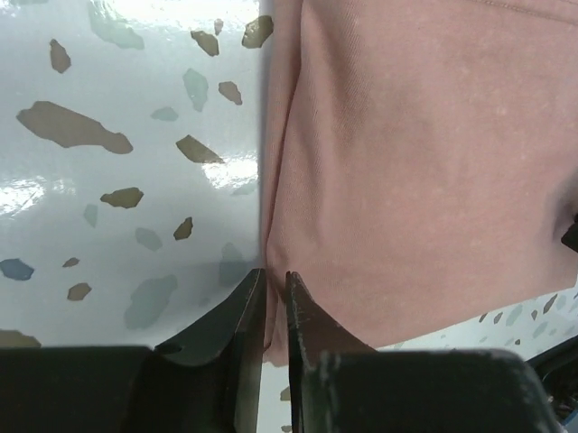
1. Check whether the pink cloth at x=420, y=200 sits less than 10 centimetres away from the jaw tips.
yes
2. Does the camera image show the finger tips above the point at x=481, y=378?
yes
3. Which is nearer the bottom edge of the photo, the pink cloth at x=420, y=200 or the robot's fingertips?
the robot's fingertips
